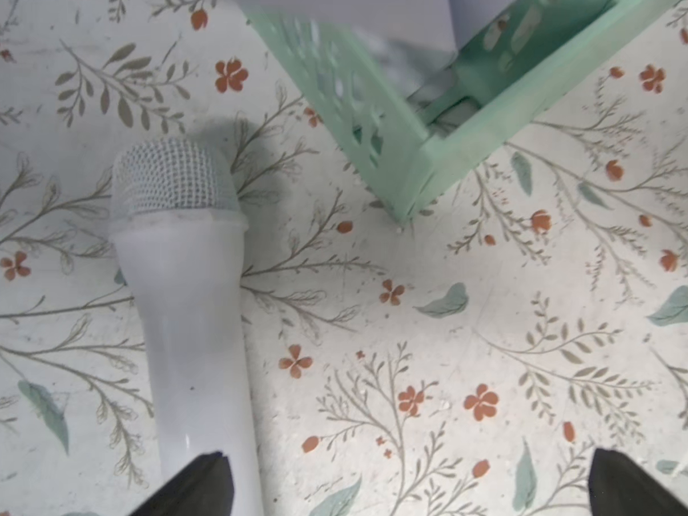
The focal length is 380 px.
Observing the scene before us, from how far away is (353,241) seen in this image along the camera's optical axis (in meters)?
0.194

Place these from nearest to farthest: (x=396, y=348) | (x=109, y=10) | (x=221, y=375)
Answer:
(x=221, y=375) → (x=396, y=348) → (x=109, y=10)

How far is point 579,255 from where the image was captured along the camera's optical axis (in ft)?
0.622

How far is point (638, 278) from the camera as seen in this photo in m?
0.187

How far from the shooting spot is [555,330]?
0.611ft

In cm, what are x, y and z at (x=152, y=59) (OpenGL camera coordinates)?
(-9.1, 9.2, -20.5)

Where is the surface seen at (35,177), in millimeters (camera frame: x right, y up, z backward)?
(-139, 35, -201)

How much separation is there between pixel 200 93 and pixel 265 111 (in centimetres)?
3.2

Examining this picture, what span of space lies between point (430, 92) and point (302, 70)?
0.217 ft

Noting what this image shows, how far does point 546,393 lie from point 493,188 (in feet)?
0.340

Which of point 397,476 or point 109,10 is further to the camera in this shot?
point 109,10

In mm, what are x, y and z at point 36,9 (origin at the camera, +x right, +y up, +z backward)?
(-144, 112, -209)

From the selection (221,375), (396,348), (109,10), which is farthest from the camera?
(109,10)

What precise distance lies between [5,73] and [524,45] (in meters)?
0.239

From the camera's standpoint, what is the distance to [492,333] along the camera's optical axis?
0.187 meters

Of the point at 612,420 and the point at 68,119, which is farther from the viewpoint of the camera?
the point at 68,119

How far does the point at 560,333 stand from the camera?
186mm

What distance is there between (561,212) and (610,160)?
1.68 inches

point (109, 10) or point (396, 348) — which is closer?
point (396, 348)

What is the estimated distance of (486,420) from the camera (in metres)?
0.183

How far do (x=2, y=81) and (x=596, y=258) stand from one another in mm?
303

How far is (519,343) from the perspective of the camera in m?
0.186

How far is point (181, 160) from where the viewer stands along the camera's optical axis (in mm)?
156
